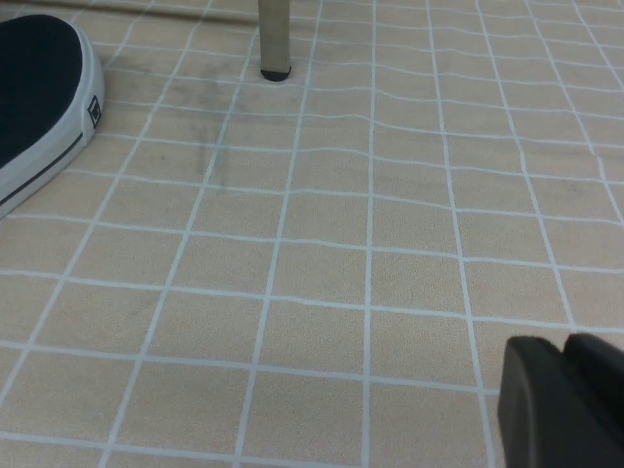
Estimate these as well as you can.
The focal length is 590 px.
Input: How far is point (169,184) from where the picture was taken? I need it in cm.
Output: 32.1
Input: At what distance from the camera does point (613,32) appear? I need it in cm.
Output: 48.4
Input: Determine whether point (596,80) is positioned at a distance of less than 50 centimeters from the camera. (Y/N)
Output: Y
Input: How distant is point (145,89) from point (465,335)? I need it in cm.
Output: 26.2
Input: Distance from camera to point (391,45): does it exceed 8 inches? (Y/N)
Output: Y
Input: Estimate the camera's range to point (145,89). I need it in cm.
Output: 39.1
